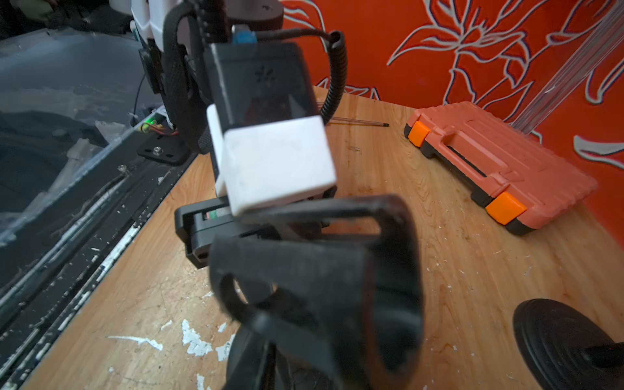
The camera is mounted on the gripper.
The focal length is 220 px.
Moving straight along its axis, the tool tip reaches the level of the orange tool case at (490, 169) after 286 mm.
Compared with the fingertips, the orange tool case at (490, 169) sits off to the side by 311 mm to the right.
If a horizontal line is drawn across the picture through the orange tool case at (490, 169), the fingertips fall below it.
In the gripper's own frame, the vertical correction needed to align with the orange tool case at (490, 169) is 47 mm down.
